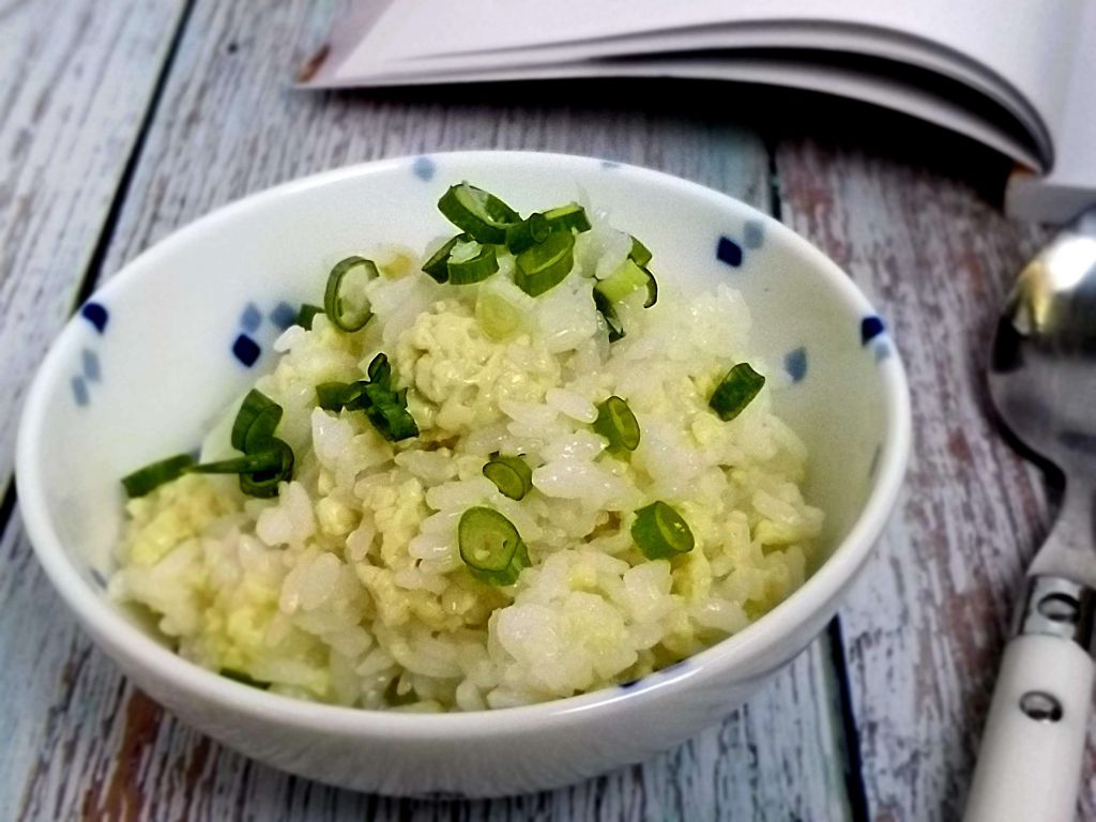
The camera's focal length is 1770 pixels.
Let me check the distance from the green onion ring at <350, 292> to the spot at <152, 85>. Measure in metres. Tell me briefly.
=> About 0.165 m apart.
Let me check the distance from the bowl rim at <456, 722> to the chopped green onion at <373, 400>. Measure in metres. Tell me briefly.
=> About 0.054 m apart.
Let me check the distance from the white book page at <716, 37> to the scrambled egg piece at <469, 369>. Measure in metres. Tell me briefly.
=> About 0.141 m apart.
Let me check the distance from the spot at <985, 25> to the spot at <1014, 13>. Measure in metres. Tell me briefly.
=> About 0.009 m apart.
